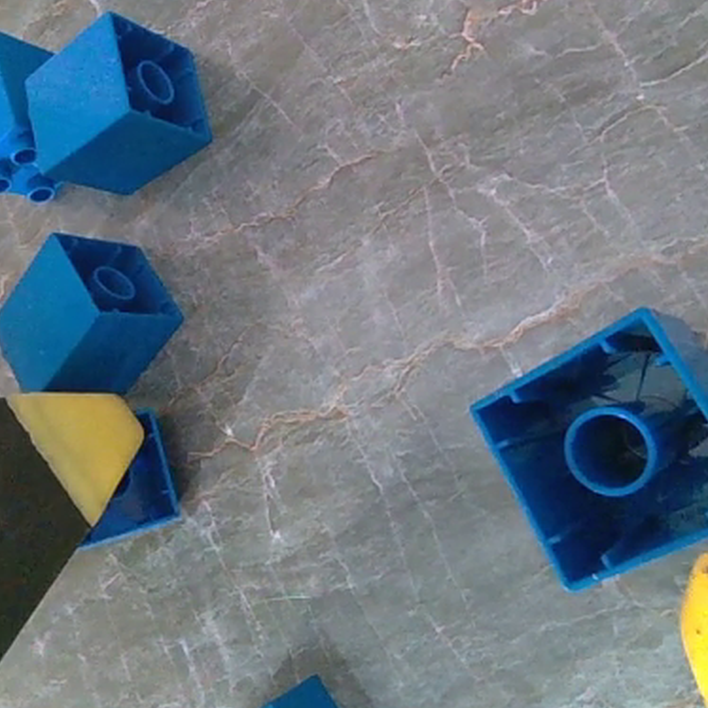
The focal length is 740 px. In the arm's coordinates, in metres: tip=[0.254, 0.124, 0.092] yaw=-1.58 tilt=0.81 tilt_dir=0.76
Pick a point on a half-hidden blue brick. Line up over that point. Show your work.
Half-hidden blue brick: pixel (142, 483)
Where the gripper would land: (532, 503)
Error right in the image: about -0.108 m
Error up in the image: about -0.003 m
Image right, in the arm's axes = (cos(yaw), sin(yaw)) = (cos(-1.58), sin(-1.58)) = (-0.009, -1.000)
Image up, in the arm's axes = (-sin(yaw), cos(yaw)) = (1.000, -0.009)
Move = error right * image right + error up * image up = -0.108 * (-0.009, -1.000) + (-0.003) * (1.000, -0.009) = (-0.002, 0.108) m
Goal = tip + move = (0.254, 0.124) + (-0.002, 0.108) = (0.252, 0.232) m
Distance to move = sqrt((-0.002)^2 + 0.108^2) = 0.108 m
Already lined up (within 0.02 m)? 0.108 >= 0.02, so no
